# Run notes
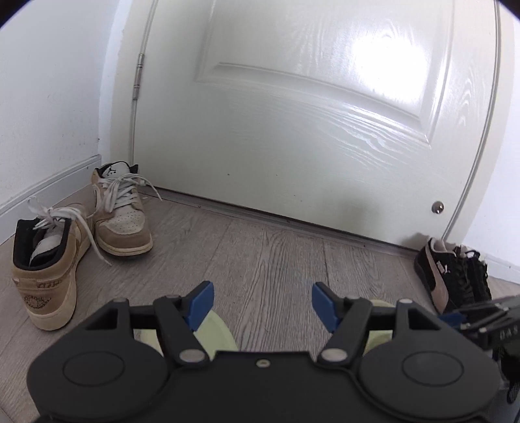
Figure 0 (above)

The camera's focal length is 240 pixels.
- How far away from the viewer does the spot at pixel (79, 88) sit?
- 34.8 centimeters.
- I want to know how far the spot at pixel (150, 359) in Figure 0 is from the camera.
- 5.4 centimeters.
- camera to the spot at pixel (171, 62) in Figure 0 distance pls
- 38.7 centimeters.
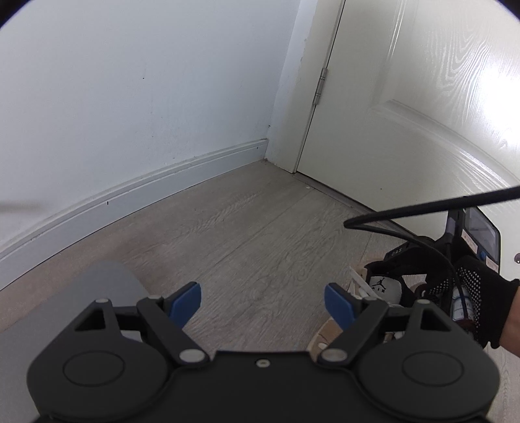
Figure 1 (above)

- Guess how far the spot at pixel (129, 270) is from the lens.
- 32.5 centimeters.
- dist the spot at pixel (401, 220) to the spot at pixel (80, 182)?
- 71.8 centimeters.
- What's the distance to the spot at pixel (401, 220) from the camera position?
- 57.1 centimeters.
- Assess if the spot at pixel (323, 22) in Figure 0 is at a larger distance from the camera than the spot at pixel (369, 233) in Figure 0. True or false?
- False.
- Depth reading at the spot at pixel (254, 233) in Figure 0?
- 47.4 centimeters.
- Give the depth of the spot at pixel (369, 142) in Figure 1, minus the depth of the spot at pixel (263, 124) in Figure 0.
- 10.4 centimeters.
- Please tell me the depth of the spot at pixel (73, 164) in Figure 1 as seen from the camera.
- 27.2 centimeters.
